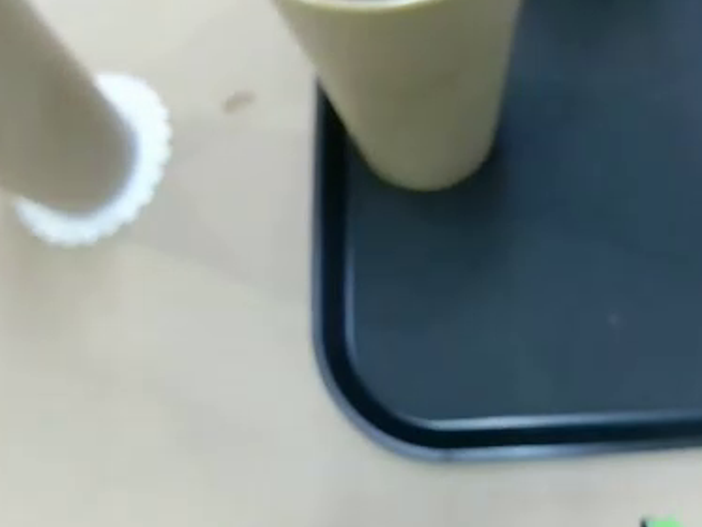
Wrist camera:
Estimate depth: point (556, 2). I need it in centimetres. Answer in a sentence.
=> The estimated depth of point (556, 2) from the camera is 33.1 centimetres.
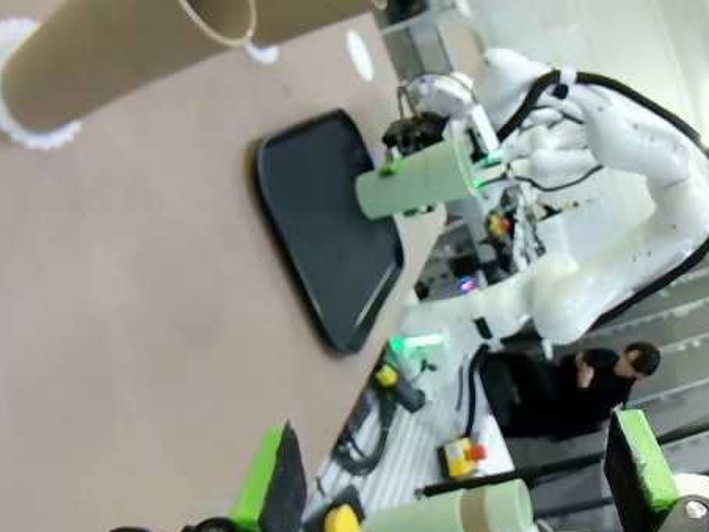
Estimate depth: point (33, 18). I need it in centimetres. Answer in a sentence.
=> The estimated depth of point (33, 18) from the camera is 34.5 centimetres.
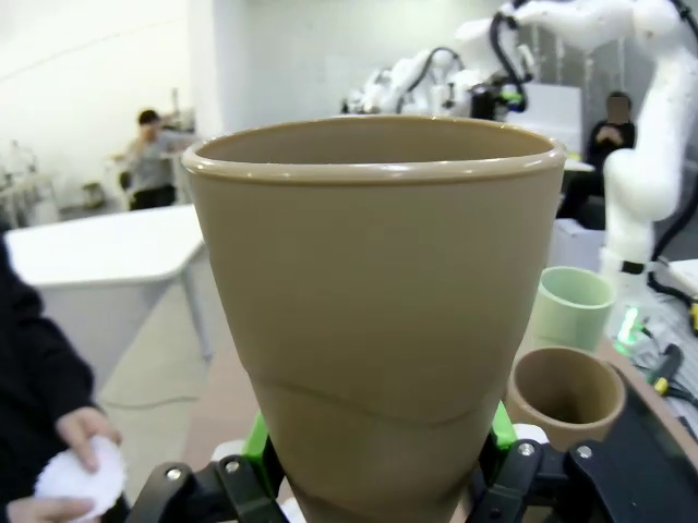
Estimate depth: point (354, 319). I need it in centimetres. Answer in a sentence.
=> The estimated depth of point (354, 319) from the camera is 6.3 centimetres.
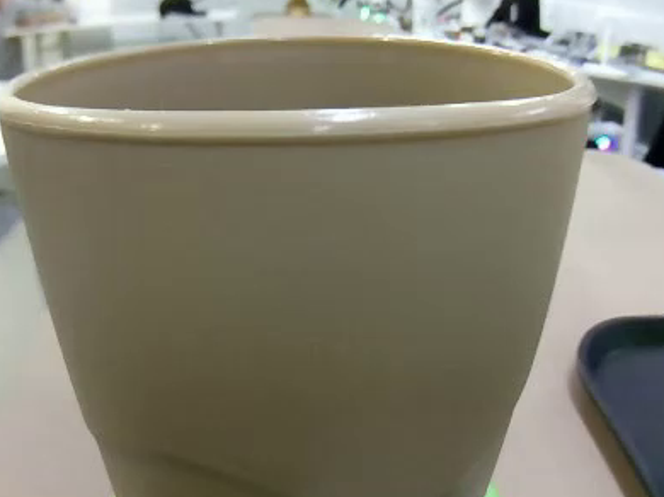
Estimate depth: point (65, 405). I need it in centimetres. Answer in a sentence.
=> The estimated depth of point (65, 405) from the camera is 26.9 centimetres.
